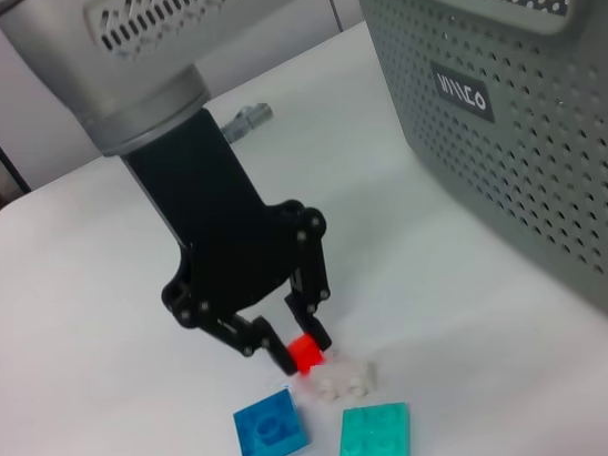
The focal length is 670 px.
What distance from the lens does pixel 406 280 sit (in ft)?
1.311

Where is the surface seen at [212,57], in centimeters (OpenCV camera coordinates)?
(-10.1, -18.9, 74.6)

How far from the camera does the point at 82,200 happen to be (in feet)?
2.158

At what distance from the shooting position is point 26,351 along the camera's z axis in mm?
490

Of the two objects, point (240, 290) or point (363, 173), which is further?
point (363, 173)

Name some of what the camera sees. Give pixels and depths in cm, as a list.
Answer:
- small red block (305, 354): 36.2 cm
- white block (344, 378): 35.2 cm

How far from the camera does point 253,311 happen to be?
0.430 metres

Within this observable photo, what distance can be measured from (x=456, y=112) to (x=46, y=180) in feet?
1.791

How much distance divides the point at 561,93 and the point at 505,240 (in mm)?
148

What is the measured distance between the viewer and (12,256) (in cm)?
61.9

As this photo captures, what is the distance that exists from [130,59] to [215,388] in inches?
8.40

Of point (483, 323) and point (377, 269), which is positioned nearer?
point (483, 323)

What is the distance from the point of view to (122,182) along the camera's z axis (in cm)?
65.6

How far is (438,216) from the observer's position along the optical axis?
0.435m

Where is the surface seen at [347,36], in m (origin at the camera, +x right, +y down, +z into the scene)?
(0.048, -0.210, 0.738)

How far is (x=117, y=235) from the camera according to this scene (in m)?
0.576

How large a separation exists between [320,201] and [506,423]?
0.239m

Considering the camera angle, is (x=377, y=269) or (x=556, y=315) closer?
(x=556, y=315)
